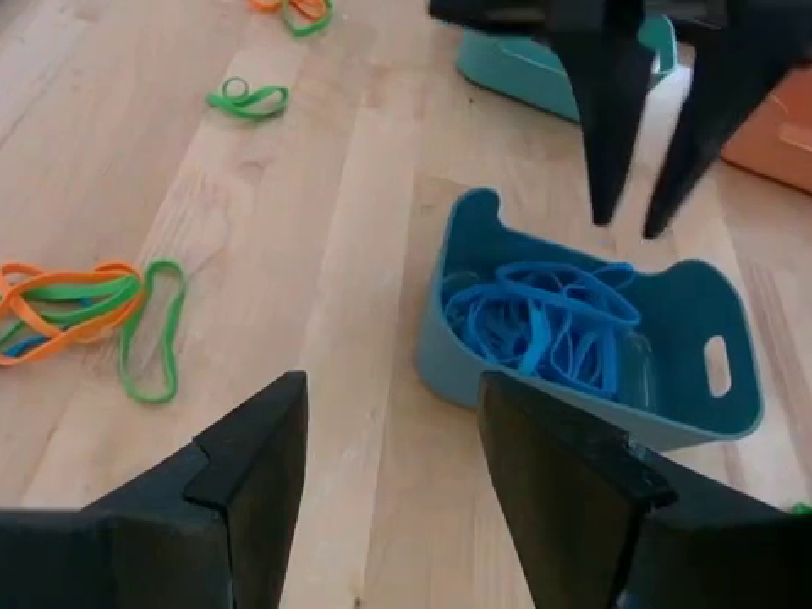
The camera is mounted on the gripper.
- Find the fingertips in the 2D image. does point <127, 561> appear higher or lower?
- Lower.
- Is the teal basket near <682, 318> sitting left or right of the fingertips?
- Right.
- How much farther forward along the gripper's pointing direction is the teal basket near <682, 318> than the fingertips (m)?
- 0.178 m.
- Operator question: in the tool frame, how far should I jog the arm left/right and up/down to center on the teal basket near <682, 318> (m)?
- Right: 0.170 m; down: 0.049 m.
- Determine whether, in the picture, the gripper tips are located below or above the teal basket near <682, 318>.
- Below.
